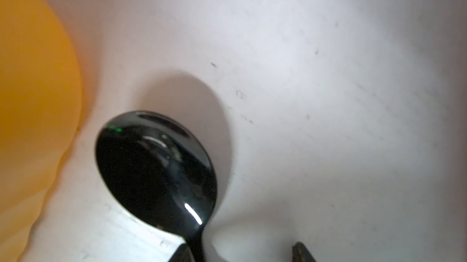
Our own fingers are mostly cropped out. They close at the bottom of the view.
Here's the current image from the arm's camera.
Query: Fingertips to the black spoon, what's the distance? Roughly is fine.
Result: Measured from the fingertips, the black spoon is 5 cm away.
